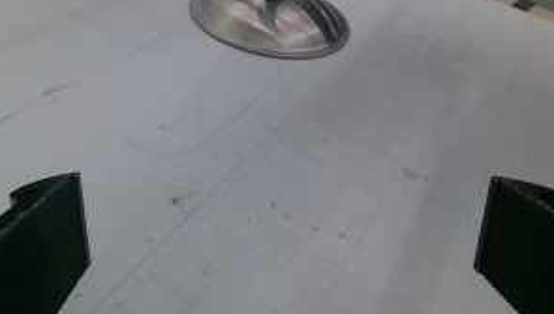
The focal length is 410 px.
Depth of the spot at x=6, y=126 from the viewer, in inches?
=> ~8.7 in.
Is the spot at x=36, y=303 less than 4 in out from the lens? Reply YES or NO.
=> YES.
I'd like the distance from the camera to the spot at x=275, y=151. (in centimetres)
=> ~25.6 cm.
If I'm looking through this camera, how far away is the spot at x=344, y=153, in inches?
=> ~10.6 in.
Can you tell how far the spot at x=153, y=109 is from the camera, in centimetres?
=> ~26.0 cm.
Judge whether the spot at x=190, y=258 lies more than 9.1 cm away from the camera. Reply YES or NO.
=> YES.
